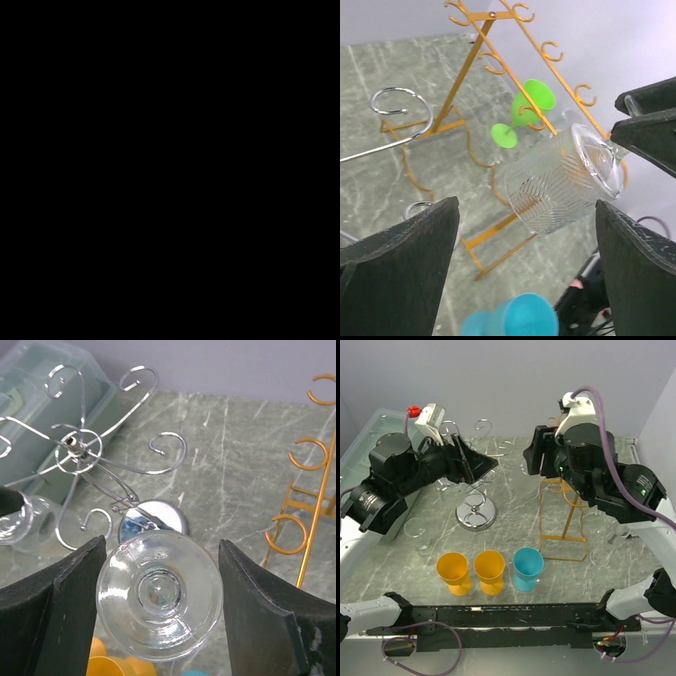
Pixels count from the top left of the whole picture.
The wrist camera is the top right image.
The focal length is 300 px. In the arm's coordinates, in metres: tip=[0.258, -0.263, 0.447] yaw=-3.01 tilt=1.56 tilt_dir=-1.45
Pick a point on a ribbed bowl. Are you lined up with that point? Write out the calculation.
Ribbed bowl: pixel (551, 189)
Spot straight below the gripper: (370, 335)
Offset right in the image ~ 0.040 m
Offset up in the image ~ 0.045 m
Image right, in the arm's axes = (cos(yaw), sin(yaw)) = (cos(-3.01), sin(-3.01)) = (-0.991, -0.131)
Image up, in the arm's axes = (-sin(yaw), cos(yaw)) = (0.131, -0.991)
Move = offset right * image right + offset up * image up = 0.040 * (-0.991, -0.131) + 0.045 * (0.131, -0.991) = (-0.034, -0.050) m
New position = tip + move = (0.258, -0.263) + (-0.034, -0.050) = (0.224, -0.313) m
Distance to move = sqrt((-0.034)**2 + (-0.050)**2) = 0.060 m
Lined up (within 0.02 m)? 0.060 >= 0.02, so no
